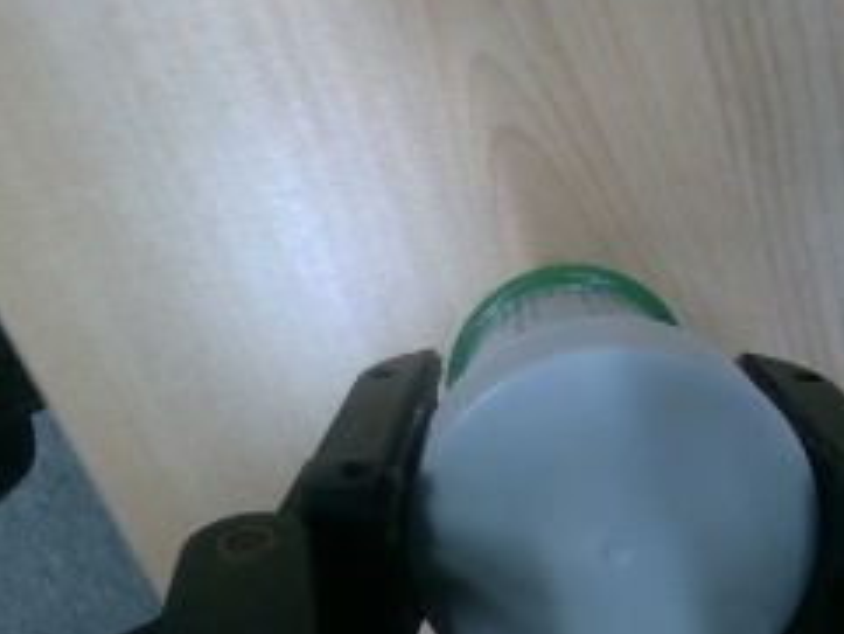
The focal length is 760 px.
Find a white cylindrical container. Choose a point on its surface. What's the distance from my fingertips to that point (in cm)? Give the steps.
Where the fingertips would meet: pixel (570, 425), depth ≈ 11.2 cm
White cylindrical container: pixel (611, 523), depth ≈ 7.7 cm
Forward = object depth - fingertip depth = 7.7 - 11.2 = -3.5 cm
Right of the fingertips ≈ 0.1 cm
Down from the fingertips ≈ 0.8 cm
Total distance = √(forward² + right² + down²) = √((-3.5)² + 0.1² + 0.8²) = 3.6 cm
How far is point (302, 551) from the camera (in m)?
0.071
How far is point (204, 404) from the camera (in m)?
0.182
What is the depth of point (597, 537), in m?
0.078
